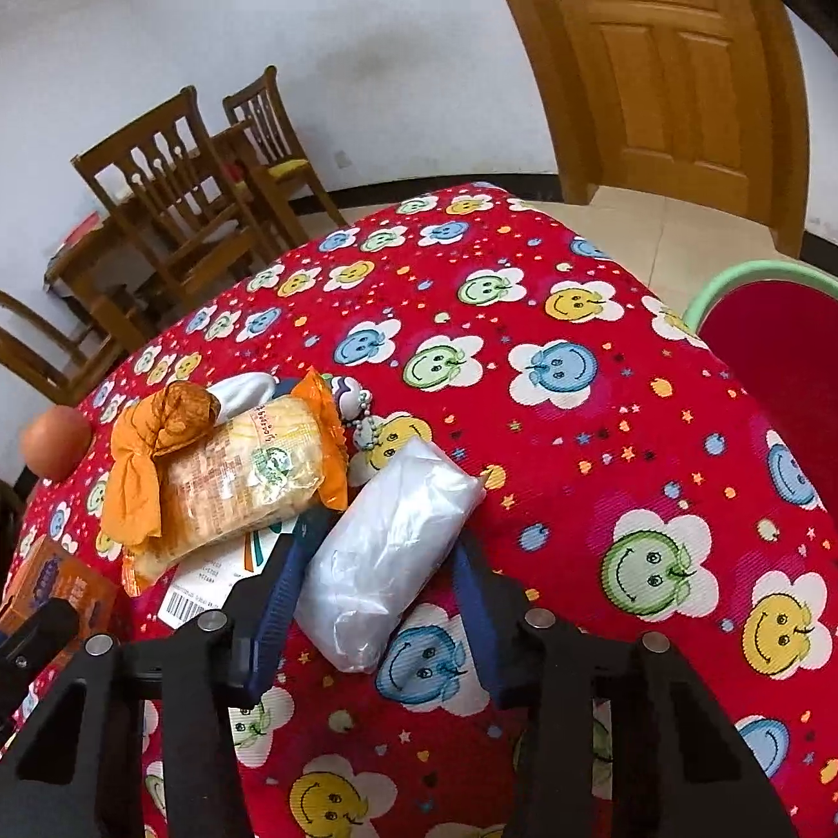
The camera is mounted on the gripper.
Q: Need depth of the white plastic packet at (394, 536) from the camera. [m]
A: approximately 0.104 m
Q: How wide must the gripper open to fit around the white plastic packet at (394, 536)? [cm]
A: approximately 3.0 cm
